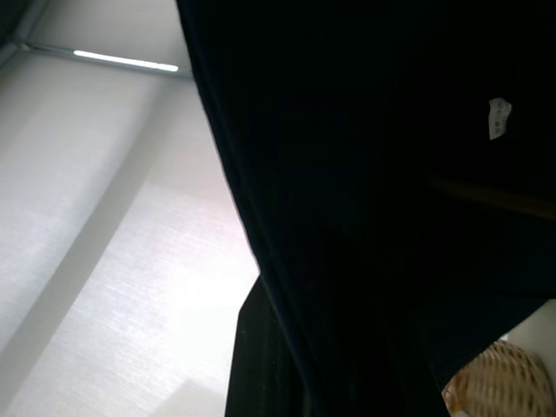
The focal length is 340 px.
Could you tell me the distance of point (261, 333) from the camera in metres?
0.06

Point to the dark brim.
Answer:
(365,217)

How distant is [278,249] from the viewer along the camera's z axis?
2.44 inches

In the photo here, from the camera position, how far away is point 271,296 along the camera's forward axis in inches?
2.54
